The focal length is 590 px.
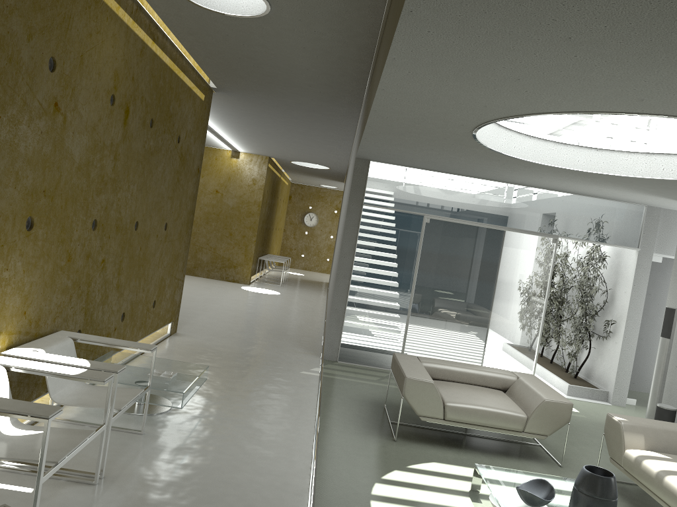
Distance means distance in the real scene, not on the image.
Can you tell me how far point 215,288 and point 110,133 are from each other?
867 cm

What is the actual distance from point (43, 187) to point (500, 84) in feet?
9.55

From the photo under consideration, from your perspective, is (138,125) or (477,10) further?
(138,125)

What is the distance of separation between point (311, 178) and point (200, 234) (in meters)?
5.70

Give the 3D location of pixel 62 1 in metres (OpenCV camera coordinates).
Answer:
(-1.71, -1.56, 3.64)

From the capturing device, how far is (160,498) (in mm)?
3437

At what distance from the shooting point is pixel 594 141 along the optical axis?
572 cm

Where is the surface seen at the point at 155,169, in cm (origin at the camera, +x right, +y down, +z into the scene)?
(-186, -86, 597)

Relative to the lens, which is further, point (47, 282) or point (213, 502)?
point (47, 282)

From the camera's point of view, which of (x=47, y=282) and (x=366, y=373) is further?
(x=366, y=373)

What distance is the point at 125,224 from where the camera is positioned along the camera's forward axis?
17.6ft

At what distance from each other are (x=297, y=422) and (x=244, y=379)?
50.5 inches

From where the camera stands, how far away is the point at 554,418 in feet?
16.5

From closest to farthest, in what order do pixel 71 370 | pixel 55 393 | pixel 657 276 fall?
pixel 71 370, pixel 55 393, pixel 657 276

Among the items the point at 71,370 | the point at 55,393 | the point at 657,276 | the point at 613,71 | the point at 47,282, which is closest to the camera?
the point at 613,71

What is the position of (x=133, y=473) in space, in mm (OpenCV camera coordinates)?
(-1290, 1386, 3695)

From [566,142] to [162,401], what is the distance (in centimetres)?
446

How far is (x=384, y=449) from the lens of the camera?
4822 millimetres

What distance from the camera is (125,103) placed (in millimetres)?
4917

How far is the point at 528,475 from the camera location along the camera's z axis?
13.8ft

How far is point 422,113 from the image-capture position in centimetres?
446

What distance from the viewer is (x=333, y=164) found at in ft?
46.5

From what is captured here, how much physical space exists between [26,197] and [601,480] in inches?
153
